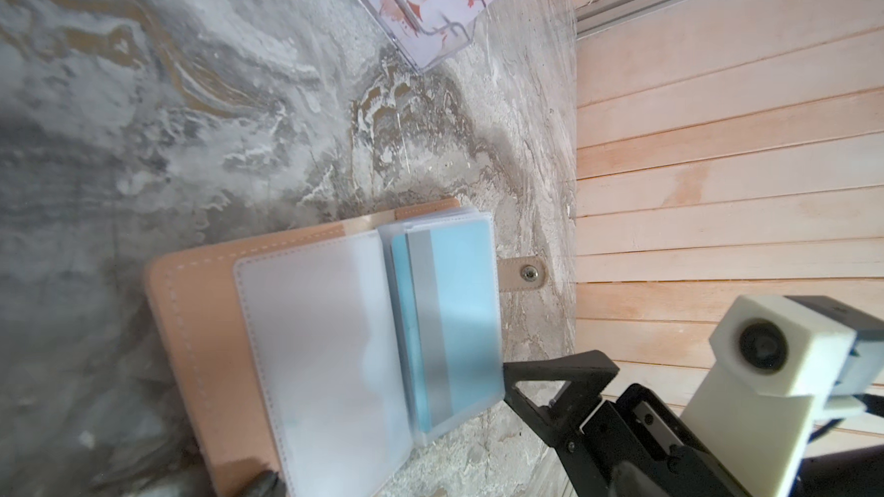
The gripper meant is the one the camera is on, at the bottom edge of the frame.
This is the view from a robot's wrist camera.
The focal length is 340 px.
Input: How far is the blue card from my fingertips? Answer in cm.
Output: 8.0 centimetres.
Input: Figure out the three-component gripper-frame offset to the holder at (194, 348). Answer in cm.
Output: 5.7 centimetres left, 4.3 centimetres up and 0.3 centimetres forward.
